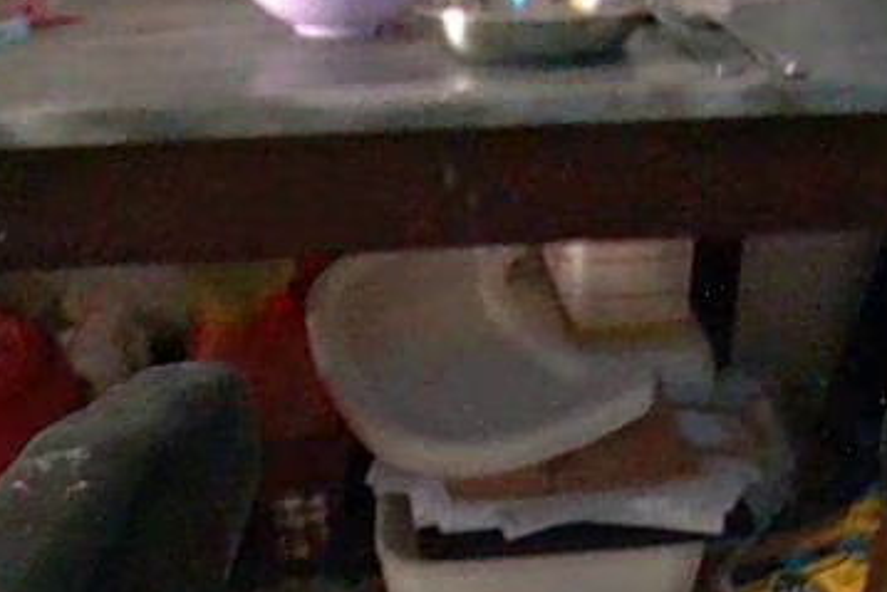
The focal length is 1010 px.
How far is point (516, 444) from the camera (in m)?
0.935
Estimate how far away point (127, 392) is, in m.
0.086
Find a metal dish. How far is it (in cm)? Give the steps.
Location: (484, 26)
Endpoints: (429, 17), (650, 17)
Size in pixels = 650 - 429 = 221 px
Real size ≈ 11.4 cm
Depth = focal length * real size / size in pixels = 1010 * 11.4 / 221 = 52.1 cm
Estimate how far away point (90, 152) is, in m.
0.494
